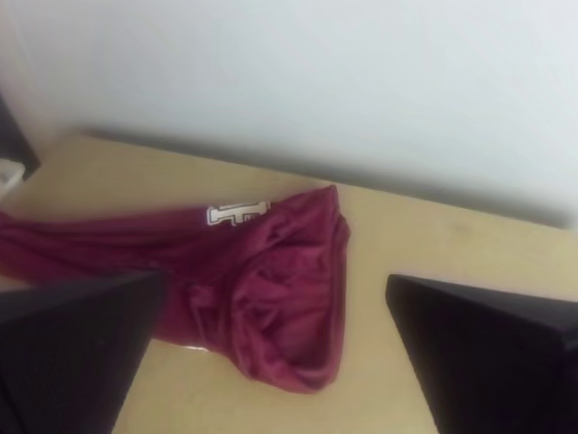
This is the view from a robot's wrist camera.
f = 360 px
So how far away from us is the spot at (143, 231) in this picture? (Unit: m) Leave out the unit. 0.521
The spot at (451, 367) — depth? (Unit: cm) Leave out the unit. 7.2
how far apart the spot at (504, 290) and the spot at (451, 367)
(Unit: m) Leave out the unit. 0.380
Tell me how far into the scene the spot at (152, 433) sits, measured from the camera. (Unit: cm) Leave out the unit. 31.9
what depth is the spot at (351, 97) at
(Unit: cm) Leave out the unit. 54.4
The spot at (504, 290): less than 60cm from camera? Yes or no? Yes
